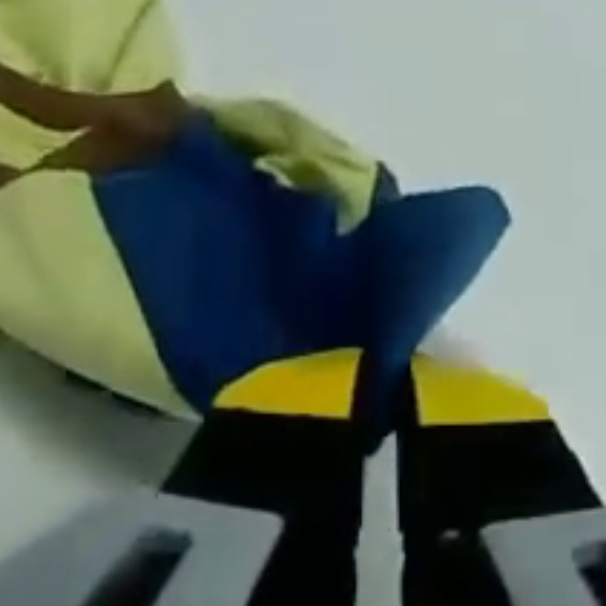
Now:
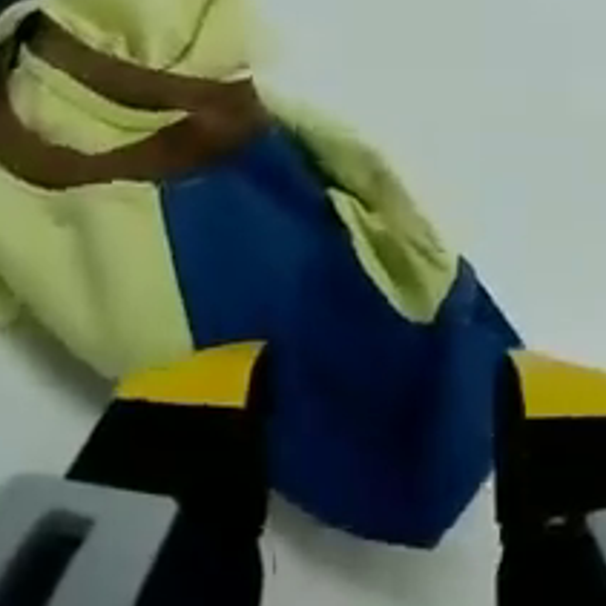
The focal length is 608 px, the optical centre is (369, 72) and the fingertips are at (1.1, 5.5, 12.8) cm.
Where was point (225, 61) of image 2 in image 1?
[148, 80]
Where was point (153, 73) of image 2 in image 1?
[78, 95]
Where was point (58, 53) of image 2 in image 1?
out of view
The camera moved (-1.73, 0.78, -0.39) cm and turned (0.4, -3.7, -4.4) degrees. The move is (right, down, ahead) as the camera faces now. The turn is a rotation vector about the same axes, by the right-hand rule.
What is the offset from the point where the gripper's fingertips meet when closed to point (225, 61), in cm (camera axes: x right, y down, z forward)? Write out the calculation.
Match in image 1: (148, 80)
Lens distortion: too large to triangulate
Depth ≈ 27.4 cm
Right of the camera = (x - centre x) · depth / focal length = (225 - 369) · 27.4 / 608 = -6.5 cm
Down from the camera = (y - centre y) · depth / focal length = (61 - 72) · 27.4 / 608 = -0.5 cm
Offset = (right, down, depth) - fingertips = (-6.5, -0.5, 27.4) - (1.1, 5.5, 12.8) = (-7.6, -6.0, 14.6) cm
Between the fingers? no
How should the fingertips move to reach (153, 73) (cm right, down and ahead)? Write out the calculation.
Match in image 1: (78, 95)
Lens distortion: too large to triangulate
Depth ≈ 21.9 cm
Right of the camera ≈ -8.2 cm
Down from the camera ≈ 0.0 cm
Offset = (right, down, depth) - fingertips = (-8.2, 0.0, 21.9) - (1.1, 5.5, 12.8) = (-9.3, -5.5, 9.1) cm
Between the fingers? no
